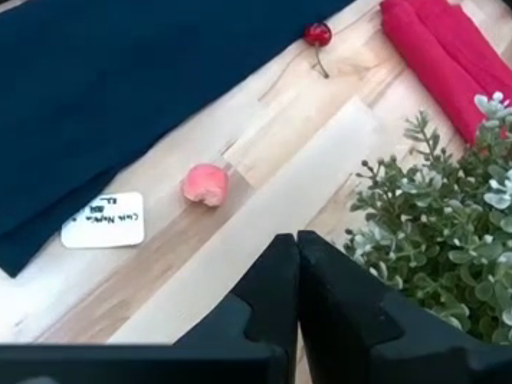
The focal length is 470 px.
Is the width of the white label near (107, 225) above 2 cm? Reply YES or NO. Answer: YES
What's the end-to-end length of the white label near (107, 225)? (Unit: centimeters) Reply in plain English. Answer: Based on the photo, the length of the white label near (107, 225) is estimated at 4.7 cm.
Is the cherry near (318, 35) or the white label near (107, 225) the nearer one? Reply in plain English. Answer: Of the white label near (107, 225) and the cherry near (318, 35), the one nearer the lens is the white label.
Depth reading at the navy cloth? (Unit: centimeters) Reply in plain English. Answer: From the viewpoint of this photo, the navy cloth is 30.3 cm away.
